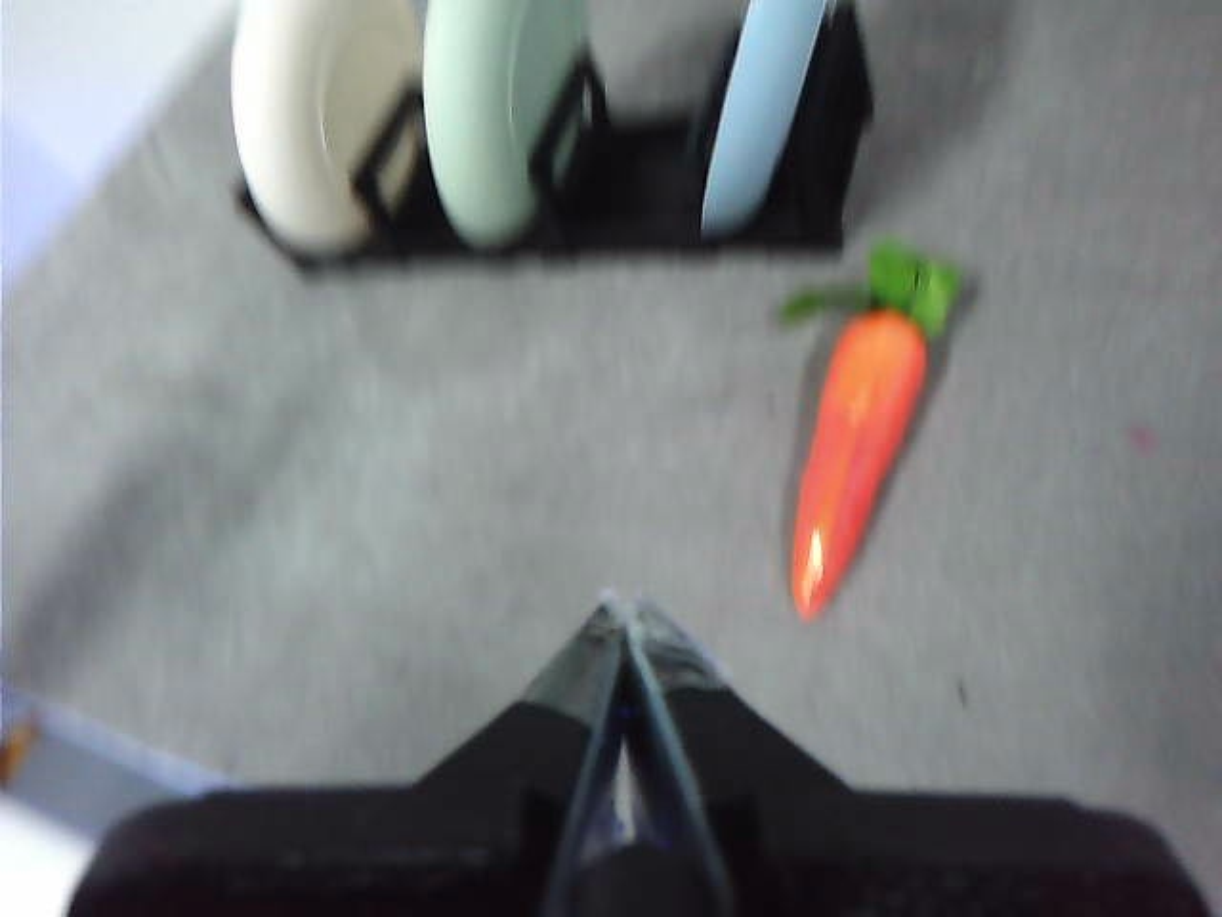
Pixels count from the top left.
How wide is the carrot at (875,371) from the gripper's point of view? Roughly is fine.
Roughly 4 centimetres.
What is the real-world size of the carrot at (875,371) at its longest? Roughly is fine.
close to 17 centimetres
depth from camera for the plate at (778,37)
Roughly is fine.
About 35 centimetres.
